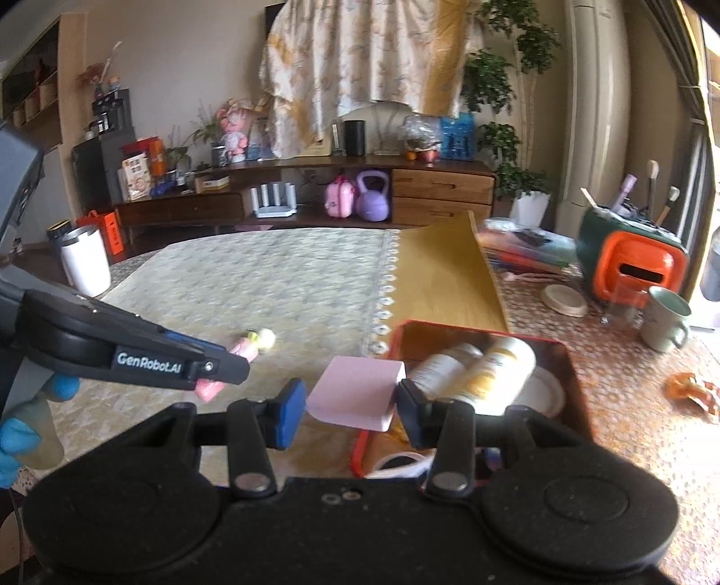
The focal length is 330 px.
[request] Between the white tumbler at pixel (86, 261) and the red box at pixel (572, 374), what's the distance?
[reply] Looks like 30.9 in.
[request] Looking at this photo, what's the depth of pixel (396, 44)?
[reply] About 52.6 in.
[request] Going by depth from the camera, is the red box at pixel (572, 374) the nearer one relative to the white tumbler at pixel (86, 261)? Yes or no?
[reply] Yes.
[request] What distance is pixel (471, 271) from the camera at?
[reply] About 21.1 in from the camera.
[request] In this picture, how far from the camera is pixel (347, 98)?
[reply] 60.9 in.
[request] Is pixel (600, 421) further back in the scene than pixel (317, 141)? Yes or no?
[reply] No.
